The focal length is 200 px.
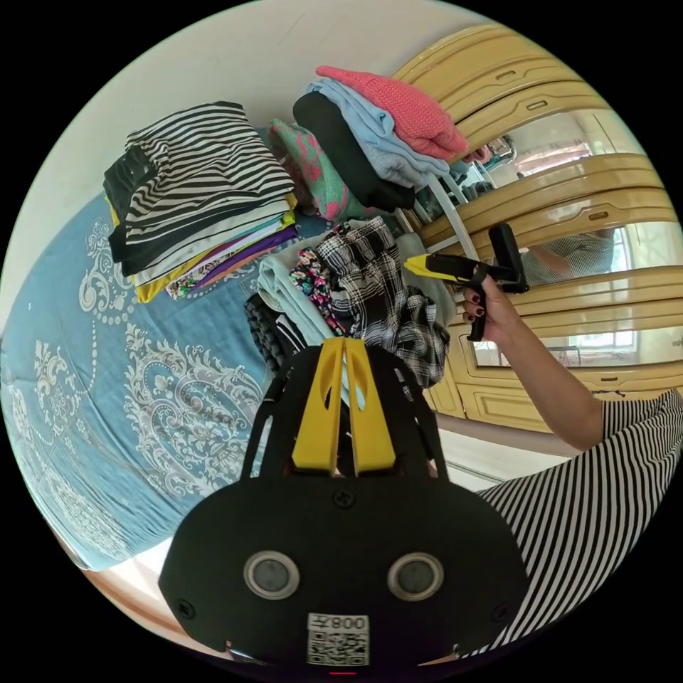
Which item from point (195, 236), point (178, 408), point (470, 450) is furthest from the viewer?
point (470, 450)

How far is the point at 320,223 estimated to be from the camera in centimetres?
65.0

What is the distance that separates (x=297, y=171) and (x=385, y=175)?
0.30 metres

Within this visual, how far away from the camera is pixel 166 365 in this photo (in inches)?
16.74

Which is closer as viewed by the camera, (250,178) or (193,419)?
(250,178)

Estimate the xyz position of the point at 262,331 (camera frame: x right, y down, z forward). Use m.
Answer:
(-0.211, -0.043, 0.490)

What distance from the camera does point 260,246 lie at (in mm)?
472

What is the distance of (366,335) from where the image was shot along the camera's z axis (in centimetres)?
33.3

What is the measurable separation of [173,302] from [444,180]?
47.75 inches

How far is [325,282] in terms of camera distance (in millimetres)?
267

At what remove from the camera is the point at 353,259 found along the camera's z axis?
324 mm

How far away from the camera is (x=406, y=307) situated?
0.48 m

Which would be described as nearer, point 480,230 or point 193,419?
point 193,419

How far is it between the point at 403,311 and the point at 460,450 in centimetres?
180.3

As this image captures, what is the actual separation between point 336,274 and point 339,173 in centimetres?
41.9

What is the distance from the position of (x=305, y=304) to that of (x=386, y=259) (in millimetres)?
206

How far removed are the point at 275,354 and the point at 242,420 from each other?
23.4cm

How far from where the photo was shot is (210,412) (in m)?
0.48

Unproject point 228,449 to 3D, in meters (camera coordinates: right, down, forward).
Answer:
(-0.349, 0.306, 0.496)

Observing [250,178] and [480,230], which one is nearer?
[250,178]

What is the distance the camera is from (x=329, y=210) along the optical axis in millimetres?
500

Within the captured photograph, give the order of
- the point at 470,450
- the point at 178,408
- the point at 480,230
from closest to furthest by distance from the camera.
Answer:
the point at 178,408
the point at 480,230
the point at 470,450

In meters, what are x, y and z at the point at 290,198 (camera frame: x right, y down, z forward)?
(-0.125, -0.345, 0.377)
